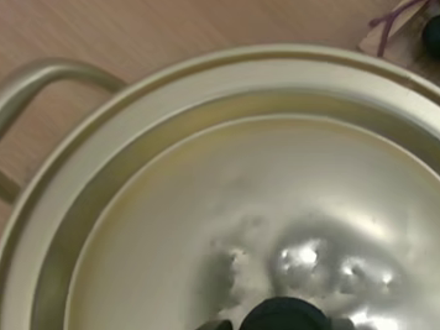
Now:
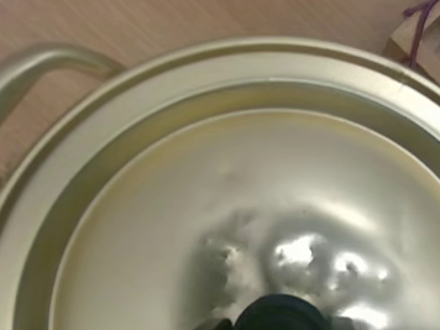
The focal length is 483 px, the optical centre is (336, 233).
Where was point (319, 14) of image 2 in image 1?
[294, 23]
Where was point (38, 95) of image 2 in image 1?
[33, 100]
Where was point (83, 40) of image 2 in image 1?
[74, 47]
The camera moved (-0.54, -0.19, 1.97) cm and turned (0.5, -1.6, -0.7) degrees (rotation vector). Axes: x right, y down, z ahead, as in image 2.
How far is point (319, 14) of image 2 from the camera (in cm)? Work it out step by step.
Match in image 1: (294, 23)
Lens distortion: small
Corrected for the turn = (294, 23) rotated by (-0.5, 1.6, 0.7) degrees = (310, 28)
Disparity in y = 28 - 14 = 14 px
Pixels from centre = 28 - 233 = -205 px
Depth = (focal length × move down - pixels from centre × move ahead) / disparity = (483 × (-0.19) - (-205) × 1.97) / 14 = (-91.77 - (-403.85)) / 14 = 312.08 / 14 = 22.3 cm
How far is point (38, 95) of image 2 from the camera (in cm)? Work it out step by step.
Match in image 1: (33, 100)
Lens distortion: too large to triangulate
Estimated depth ≈ 20.9 cm
